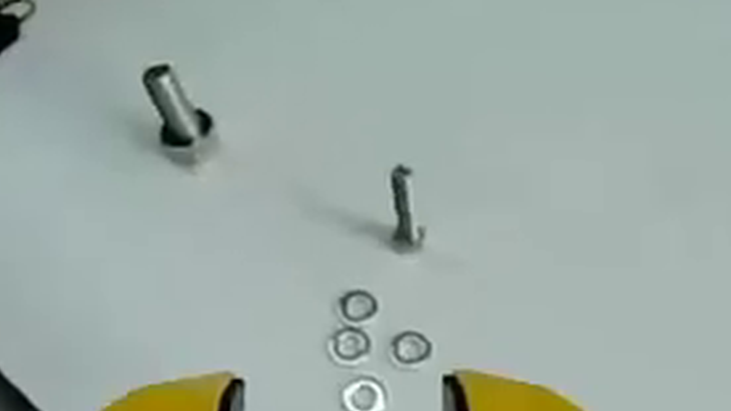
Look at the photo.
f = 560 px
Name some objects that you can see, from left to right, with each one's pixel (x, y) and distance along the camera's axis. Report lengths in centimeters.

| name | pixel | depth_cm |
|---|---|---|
| small metal bolt | [181, 120] | 32.1 |
| metal washer | [350, 346] | 24.5 |
| metal washer | [356, 306] | 25.8 |
| small metal bolt | [406, 234] | 27.0 |
| metal washer | [409, 348] | 23.9 |

